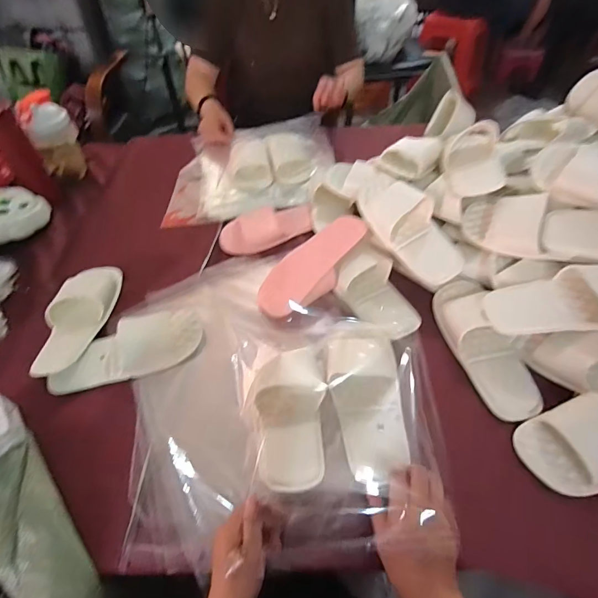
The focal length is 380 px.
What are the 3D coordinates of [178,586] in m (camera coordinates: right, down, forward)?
(-0.152, 0.361, 0.479)

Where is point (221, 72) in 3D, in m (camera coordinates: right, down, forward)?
(-0.221, -0.644, 1.086)

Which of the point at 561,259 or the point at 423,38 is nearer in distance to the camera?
the point at 561,259

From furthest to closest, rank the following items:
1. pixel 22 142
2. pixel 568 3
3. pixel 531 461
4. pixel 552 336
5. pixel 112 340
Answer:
pixel 568 3 > pixel 22 142 > pixel 112 340 > pixel 552 336 > pixel 531 461

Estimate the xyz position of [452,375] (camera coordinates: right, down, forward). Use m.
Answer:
(0.224, 0.112, 0.557)

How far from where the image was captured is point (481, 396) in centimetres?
53.2

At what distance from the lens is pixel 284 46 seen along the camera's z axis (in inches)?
41.33

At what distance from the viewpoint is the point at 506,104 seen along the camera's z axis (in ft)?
6.702

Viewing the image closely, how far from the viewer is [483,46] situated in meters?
1.902

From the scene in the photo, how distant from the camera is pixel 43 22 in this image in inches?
55.31

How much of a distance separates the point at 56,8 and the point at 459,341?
180.1 centimetres

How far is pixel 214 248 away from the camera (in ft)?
2.397

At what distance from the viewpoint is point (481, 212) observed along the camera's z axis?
0.637m

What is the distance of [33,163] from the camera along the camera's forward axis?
34.26 inches

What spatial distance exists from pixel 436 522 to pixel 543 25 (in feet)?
8.526

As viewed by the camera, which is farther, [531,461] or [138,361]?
[138,361]

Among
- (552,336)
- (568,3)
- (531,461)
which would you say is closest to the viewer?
(531,461)

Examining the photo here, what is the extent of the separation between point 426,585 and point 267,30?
3.970 ft

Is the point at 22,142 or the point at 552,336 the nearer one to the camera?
the point at 552,336

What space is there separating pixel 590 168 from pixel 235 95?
3.061 feet

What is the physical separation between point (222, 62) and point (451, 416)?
3.563 feet

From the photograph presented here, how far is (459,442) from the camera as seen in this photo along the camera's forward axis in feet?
1.638

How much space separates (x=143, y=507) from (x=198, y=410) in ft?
0.414
